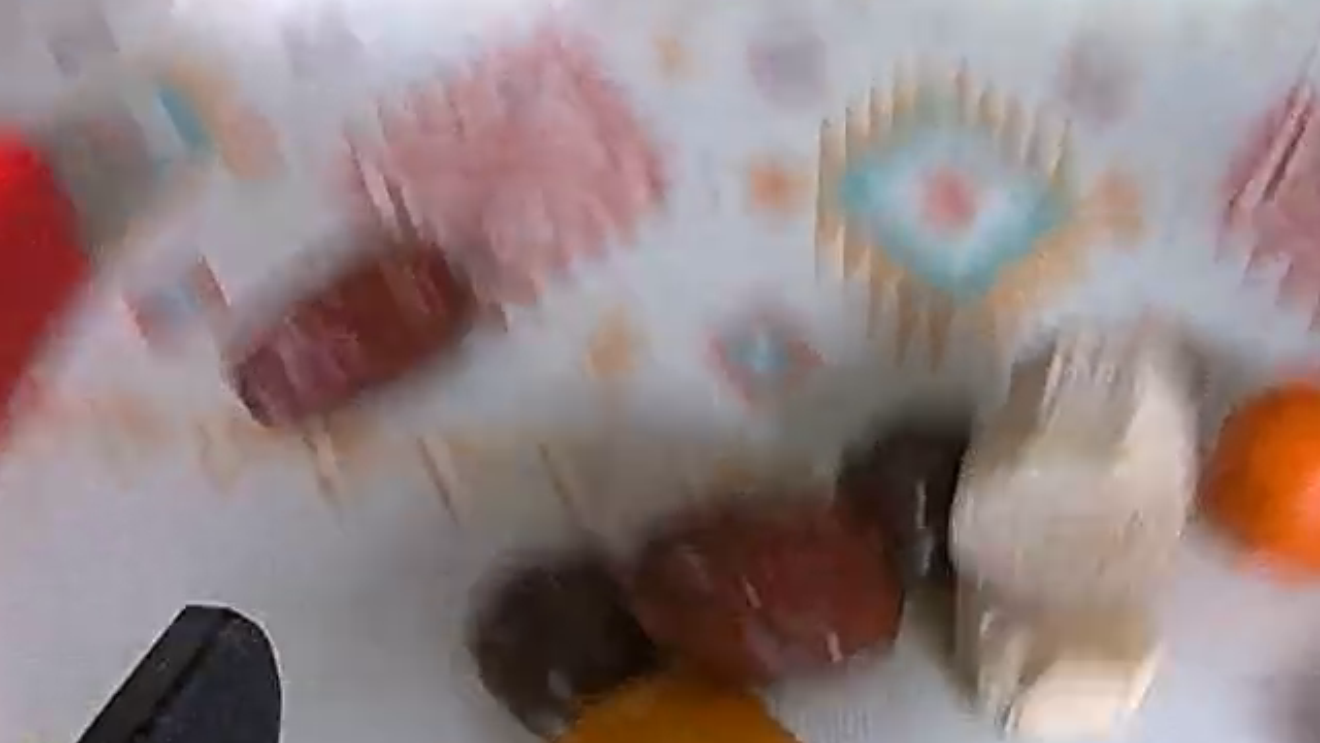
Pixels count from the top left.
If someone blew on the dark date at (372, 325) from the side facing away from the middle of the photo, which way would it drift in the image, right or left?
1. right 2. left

1

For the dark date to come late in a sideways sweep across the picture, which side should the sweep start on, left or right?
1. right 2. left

1

